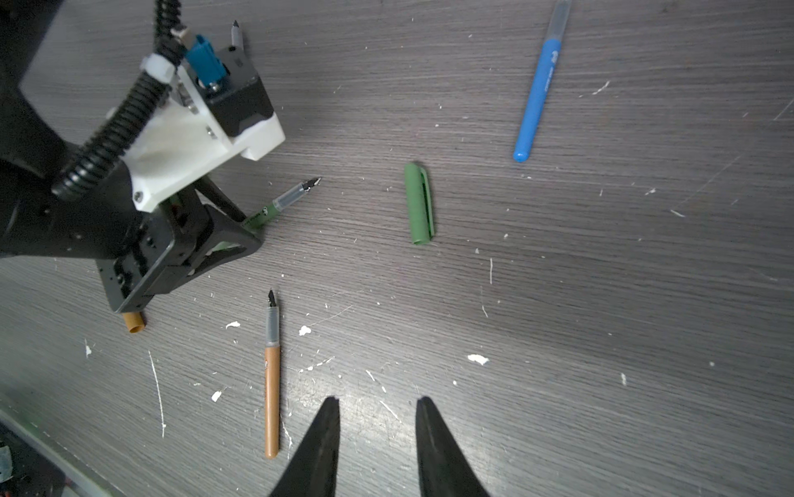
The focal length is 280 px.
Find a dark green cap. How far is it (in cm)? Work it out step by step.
Pixel: (417, 187)
Opposite edges: (415, 163), (423, 243)
Span in pixels = sqrt((423 - 415)^2 + (243 - 163)^2) = 80 px
Actual span: about 5.8 cm
Depth = focal length * actual span / span in pixels = 280 * 5.8 / 80 = 20.3 cm
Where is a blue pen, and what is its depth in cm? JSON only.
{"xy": [552, 44], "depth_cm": 19.1}
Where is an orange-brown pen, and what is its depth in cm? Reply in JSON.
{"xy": [271, 319], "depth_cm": 23.3}
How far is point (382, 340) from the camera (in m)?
0.212
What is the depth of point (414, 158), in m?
0.223
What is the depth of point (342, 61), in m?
0.255
